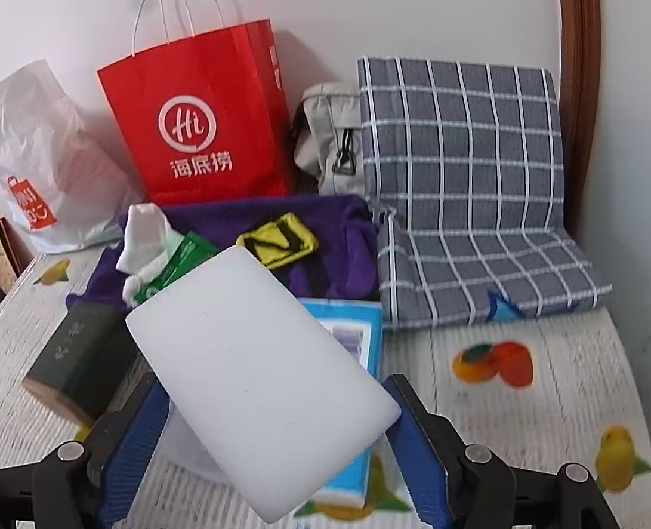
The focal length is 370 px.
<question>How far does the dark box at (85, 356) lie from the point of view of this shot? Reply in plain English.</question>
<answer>Approximately 28.4 centimetres.</answer>
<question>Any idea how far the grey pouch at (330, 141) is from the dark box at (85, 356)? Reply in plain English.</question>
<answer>Best guess: 39.8 centimetres.</answer>
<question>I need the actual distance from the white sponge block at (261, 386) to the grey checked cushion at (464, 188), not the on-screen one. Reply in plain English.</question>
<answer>Best guess: 38.8 centimetres.</answer>
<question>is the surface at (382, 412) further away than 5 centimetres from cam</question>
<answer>Yes</answer>
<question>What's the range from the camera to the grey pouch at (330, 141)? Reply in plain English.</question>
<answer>It's roughly 48.4 centimetres from the lens.</answer>
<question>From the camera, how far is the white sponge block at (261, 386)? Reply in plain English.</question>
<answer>Roughly 9.5 centimetres.</answer>
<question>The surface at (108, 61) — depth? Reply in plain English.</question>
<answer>It's about 48.1 centimetres away.</answer>
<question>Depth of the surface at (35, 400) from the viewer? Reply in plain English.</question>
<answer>Depth: 31.1 centimetres.</answer>
